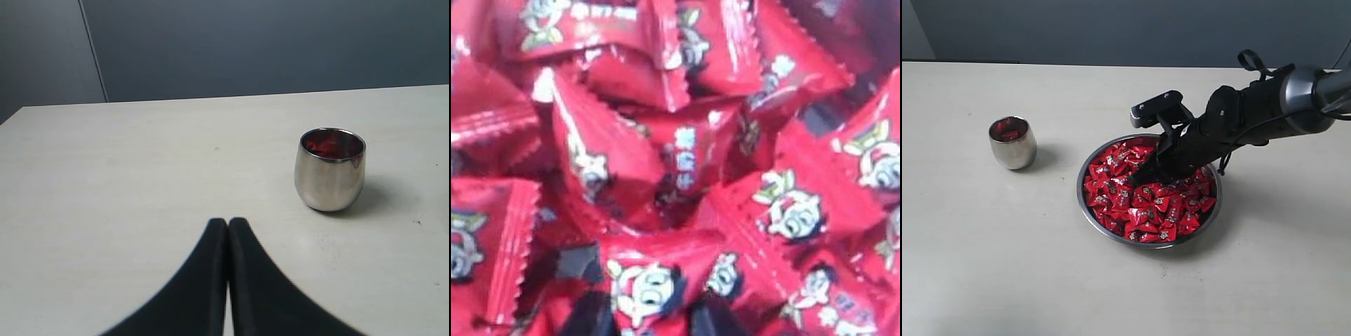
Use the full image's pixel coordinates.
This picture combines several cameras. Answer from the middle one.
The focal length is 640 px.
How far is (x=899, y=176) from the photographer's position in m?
0.137

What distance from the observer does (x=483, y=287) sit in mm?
134

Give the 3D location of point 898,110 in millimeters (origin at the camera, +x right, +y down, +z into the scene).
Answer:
(47, -12, 138)

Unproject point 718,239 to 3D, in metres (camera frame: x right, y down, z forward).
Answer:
(0.007, 0.012, 0.104)

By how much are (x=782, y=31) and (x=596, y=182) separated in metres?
0.058

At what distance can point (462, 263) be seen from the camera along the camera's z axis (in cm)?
13.1

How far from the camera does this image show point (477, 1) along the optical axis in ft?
0.416

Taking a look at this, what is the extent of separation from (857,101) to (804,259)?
0.039 metres

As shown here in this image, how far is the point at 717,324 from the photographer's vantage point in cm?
10.1

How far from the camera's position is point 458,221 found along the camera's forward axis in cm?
13.1

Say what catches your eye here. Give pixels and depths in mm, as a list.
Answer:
- red candy (654, 287): 99 mm

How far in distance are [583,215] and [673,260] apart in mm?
58

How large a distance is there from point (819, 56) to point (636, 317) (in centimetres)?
7.9

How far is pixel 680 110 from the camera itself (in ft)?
0.466

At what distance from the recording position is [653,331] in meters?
0.099
